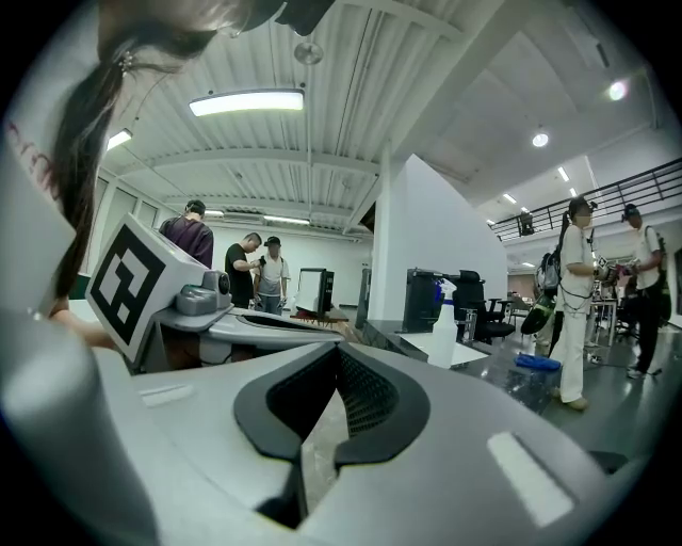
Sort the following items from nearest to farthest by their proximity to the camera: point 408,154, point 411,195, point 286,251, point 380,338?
1. point 380,338
2. point 408,154
3. point 411,195
4. point 286,251

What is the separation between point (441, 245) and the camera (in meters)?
2.430

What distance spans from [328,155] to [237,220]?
3.218m

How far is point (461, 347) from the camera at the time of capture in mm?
620

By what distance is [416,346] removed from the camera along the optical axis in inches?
25.24

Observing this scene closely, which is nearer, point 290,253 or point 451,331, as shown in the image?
point 451,331

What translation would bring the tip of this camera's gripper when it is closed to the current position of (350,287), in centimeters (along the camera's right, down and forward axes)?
(26.2, 43.7, 443.2)

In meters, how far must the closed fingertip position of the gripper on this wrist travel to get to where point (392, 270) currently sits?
1.512

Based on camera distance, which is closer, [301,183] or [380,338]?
[380,338]

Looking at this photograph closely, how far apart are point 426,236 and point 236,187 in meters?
3.921

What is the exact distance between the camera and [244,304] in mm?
1582

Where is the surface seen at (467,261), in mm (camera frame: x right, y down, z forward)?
(2381, -158, 2581)

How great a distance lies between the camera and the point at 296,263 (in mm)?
4290

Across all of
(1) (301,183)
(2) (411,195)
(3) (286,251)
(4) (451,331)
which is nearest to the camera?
(4) (451,331)

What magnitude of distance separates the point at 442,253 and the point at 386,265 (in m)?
1.549

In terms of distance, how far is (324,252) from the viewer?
4397 mm

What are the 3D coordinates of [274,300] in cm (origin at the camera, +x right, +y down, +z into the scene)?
(-92.4, 41.6, 211.6)

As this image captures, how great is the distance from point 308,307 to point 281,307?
0.908m

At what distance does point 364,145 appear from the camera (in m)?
1.768

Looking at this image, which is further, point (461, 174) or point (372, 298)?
point (461, 174)

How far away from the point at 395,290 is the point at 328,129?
199.7 cm

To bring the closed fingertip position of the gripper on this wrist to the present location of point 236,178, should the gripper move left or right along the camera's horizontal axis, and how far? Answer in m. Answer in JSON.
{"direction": "left", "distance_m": 2.022}

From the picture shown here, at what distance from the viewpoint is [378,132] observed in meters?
1.519

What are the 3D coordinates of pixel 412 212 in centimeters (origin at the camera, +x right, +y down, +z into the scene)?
(114.4, -91.5, 235.8)

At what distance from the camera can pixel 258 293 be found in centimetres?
202.6

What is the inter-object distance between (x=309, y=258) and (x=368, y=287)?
227.5cm

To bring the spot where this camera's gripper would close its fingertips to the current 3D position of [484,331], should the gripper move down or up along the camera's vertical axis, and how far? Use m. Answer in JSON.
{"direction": "down", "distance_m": 0.608}
